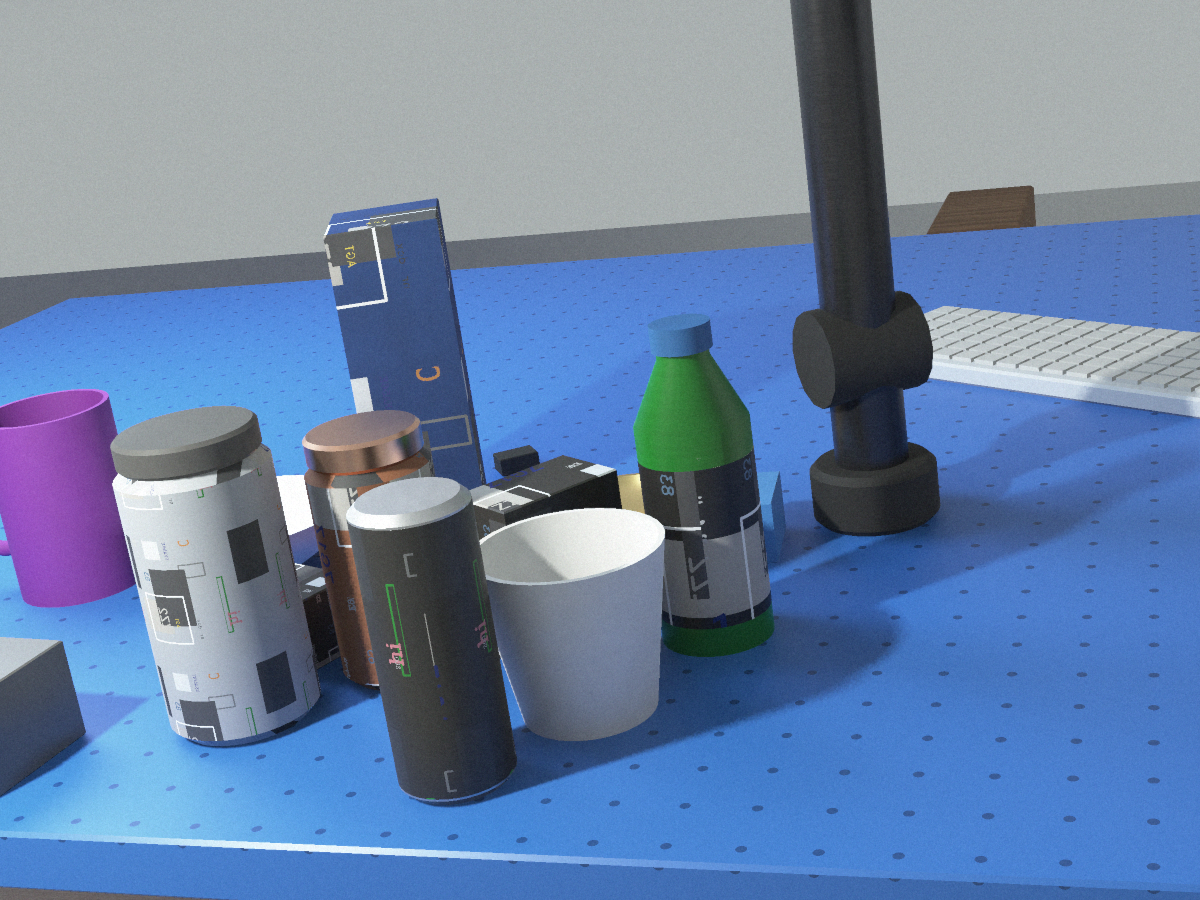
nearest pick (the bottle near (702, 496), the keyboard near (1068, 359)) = bottle
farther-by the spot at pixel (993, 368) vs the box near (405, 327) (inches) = 6.8
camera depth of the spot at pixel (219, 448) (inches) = 30.5
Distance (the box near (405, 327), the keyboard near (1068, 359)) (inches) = 18.2
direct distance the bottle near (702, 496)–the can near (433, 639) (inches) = 6.6
